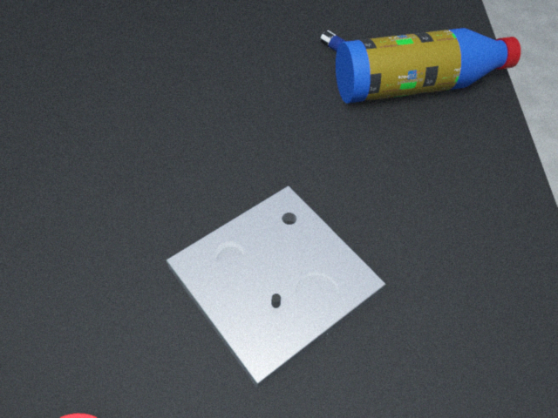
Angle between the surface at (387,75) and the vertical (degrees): 27
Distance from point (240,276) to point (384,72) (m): 0.228
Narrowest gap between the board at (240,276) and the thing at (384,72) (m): 0.114
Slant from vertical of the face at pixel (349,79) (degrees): 0
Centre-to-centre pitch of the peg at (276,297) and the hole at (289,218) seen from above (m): 0.073
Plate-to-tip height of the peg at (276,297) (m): 0.010
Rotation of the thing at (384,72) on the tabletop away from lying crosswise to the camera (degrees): 12
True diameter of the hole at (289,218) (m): 0.012
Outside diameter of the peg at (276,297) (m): 0.007
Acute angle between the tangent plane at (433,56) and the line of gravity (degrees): 52
